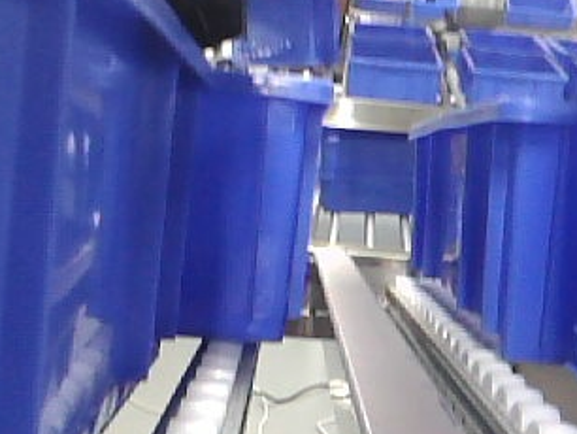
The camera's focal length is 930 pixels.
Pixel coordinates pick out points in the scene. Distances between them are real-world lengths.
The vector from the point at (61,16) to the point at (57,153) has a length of 3.3 cm.
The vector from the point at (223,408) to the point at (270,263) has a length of 14.8 cm.
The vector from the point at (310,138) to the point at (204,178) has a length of 7.2 cm.
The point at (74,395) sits 32.5 cm from the camera.
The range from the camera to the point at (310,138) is 60.1 cm.
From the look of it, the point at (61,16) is 23.2 cm from the camera.
